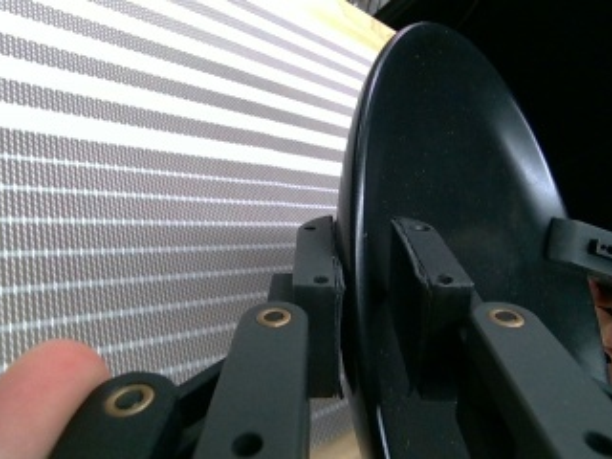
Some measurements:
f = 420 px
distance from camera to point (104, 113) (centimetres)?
19.2 cm
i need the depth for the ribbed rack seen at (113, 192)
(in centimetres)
18.1 cm
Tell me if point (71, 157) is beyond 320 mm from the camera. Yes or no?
no
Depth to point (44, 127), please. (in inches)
6.8 in
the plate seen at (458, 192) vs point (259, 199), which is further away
point (259, 199)
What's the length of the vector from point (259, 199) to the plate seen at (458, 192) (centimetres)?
10.8 cm
